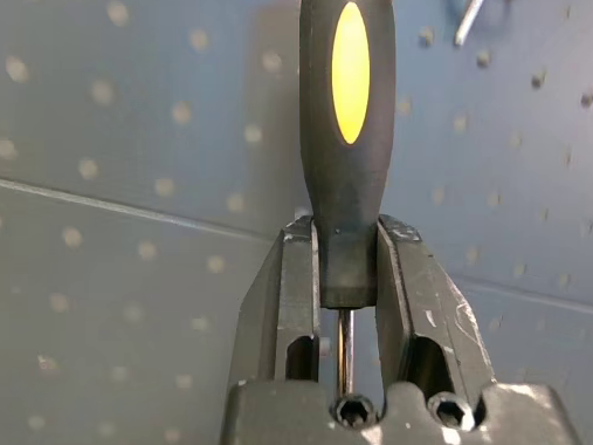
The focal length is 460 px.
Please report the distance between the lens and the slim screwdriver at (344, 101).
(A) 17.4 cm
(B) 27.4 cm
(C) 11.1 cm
(C) 11.1 cm
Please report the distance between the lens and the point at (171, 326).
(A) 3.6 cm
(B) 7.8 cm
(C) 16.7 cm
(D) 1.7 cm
(C) 16.7 cm
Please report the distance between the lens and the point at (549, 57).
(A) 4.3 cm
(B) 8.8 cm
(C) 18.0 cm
(C) 18.0 cm
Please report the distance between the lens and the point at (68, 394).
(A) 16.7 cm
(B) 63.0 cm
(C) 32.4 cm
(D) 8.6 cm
(A) 16.7 cm
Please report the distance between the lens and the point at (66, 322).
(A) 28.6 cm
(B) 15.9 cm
(B) 15.9 cm
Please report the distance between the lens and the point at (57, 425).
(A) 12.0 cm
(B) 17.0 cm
(B) 17.0 cm
